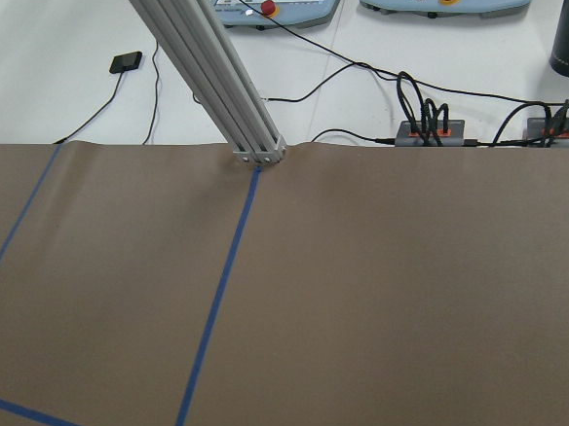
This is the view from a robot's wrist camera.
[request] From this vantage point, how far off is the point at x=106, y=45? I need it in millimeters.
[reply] 1092 millimeters.
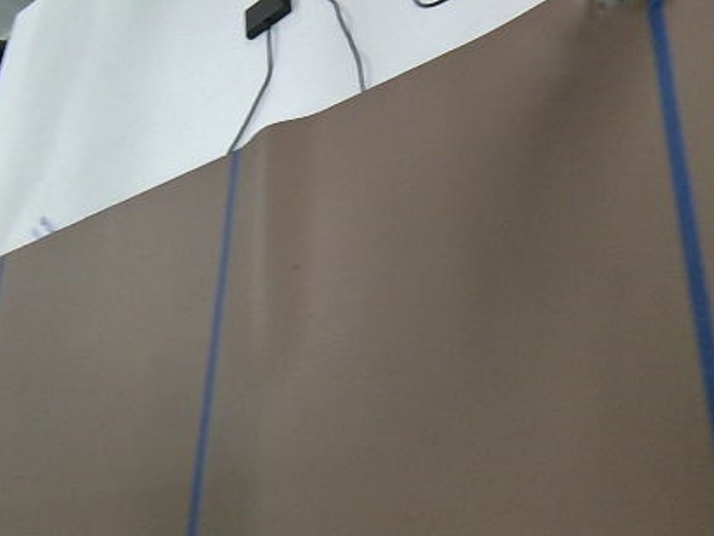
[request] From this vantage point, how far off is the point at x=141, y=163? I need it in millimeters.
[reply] 1087 millimeters.
